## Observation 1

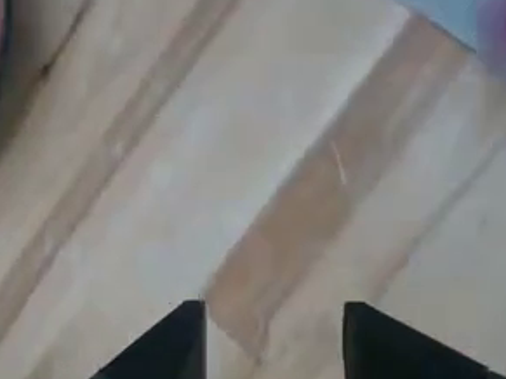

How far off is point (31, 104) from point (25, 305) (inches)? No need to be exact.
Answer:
roughly 4 inches
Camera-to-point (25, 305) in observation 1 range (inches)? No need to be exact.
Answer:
roughly 11 inches
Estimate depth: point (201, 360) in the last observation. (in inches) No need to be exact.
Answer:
roughly 4 inches
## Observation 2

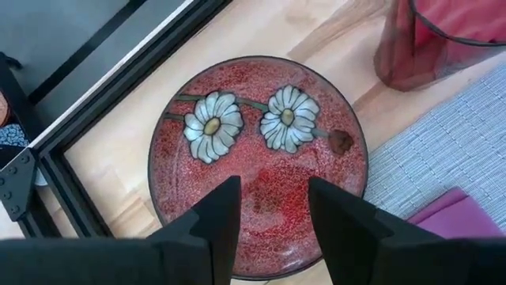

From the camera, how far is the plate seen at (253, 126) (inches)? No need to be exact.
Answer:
roughly 11 inches
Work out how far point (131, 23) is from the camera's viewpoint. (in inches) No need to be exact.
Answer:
roughly 54 inches
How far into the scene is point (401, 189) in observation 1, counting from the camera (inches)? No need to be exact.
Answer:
roughly 9 inches
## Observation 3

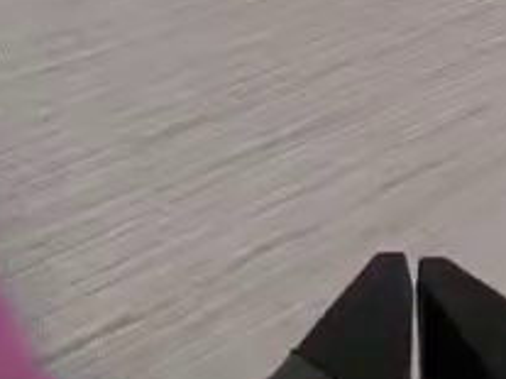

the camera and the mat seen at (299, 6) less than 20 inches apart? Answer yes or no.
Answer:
yes
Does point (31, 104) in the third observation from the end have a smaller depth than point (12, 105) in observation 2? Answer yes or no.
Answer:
yes
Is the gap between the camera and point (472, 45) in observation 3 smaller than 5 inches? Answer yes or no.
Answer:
no
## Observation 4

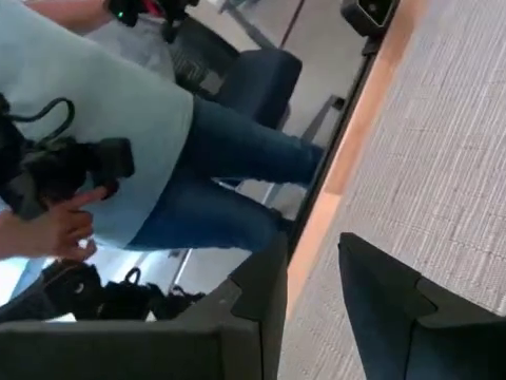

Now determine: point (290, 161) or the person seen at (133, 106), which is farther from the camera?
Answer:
point (290, 161)
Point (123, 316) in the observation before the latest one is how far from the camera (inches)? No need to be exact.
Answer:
roughly 8 inches
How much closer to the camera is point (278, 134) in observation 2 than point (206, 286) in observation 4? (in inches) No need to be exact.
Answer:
60 inches
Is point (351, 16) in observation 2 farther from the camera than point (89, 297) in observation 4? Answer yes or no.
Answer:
no
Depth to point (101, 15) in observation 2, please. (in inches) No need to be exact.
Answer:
roughly 56 inches
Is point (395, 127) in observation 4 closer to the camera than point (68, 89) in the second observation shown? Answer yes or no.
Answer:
yes
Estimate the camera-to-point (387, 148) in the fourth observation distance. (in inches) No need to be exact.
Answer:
roughly 12 inches
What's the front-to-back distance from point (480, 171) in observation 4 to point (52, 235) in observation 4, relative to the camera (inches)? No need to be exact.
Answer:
roughly 10 inches
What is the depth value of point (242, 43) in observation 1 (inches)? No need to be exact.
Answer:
roughly 10 inches
